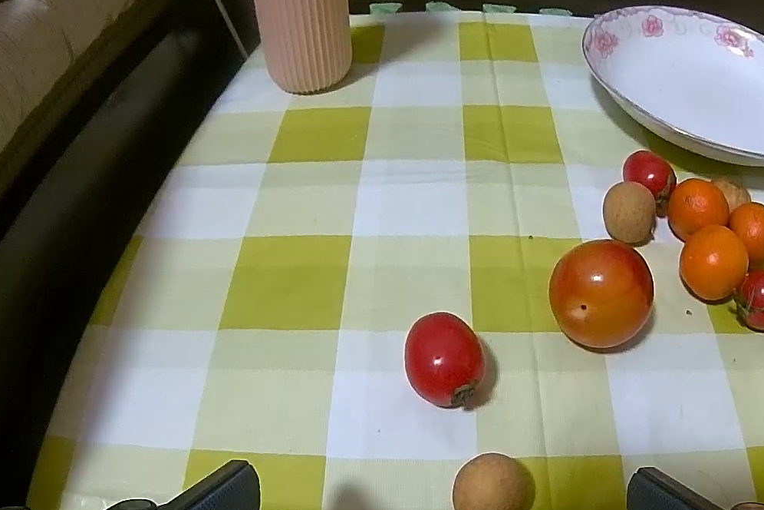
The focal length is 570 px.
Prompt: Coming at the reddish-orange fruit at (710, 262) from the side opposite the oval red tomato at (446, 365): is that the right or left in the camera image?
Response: Right

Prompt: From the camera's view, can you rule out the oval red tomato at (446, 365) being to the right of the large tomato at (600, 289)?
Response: Yes

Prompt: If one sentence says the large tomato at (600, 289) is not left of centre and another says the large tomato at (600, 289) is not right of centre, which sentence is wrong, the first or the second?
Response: The second

